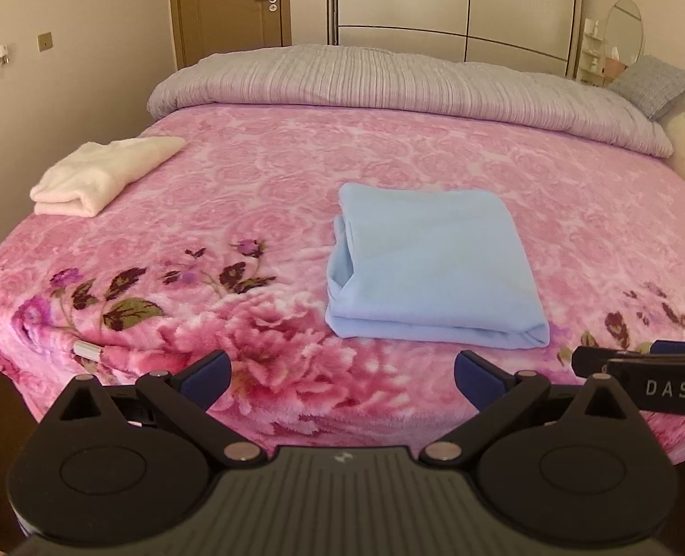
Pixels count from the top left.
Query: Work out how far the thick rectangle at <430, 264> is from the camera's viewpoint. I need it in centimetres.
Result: 33.2
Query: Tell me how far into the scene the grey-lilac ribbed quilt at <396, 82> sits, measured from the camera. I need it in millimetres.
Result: 884
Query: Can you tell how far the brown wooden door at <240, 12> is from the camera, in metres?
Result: 1.652
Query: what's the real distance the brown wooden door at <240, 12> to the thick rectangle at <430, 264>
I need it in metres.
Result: 2.269
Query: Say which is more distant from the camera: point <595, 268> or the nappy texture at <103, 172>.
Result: nappy texture at <103, 172>
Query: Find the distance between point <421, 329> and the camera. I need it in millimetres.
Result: 312
